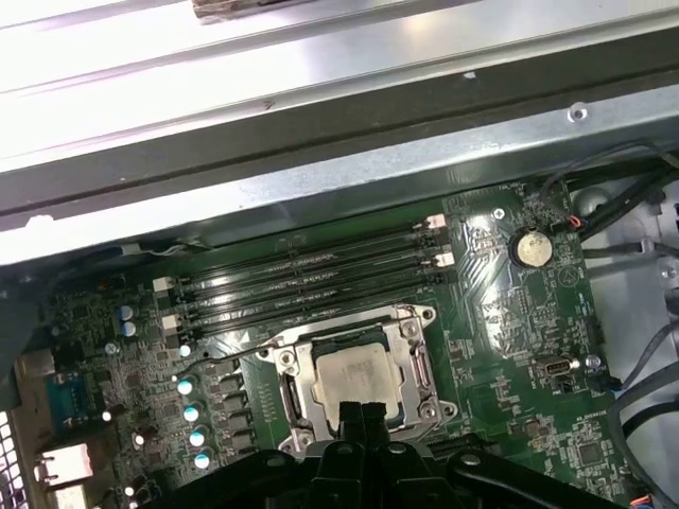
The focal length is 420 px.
The true width of the round silver coin battery is 0.02 metres.
The cpu cover appears at a camera distance of 0.23 metres.
The range from the camera to the round silver coin battery is 0.23 metres.
The 3D distance between the round silver coin battery at (529, 247) and the cpu cover at (421, 373) comes to 0.09 metres.
